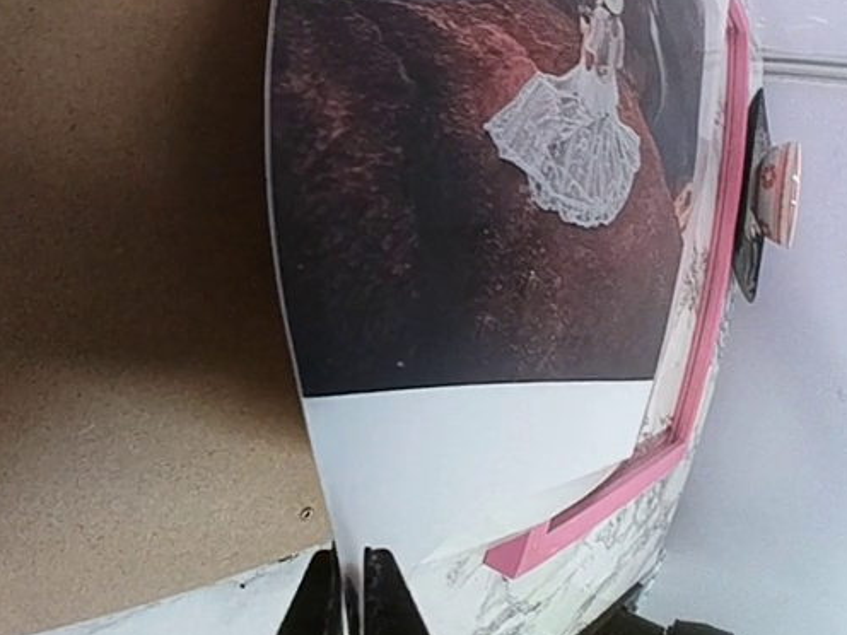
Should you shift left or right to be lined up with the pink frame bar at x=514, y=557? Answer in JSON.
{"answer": "right"}

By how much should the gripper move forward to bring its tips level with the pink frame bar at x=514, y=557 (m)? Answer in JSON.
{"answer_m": 0.104}

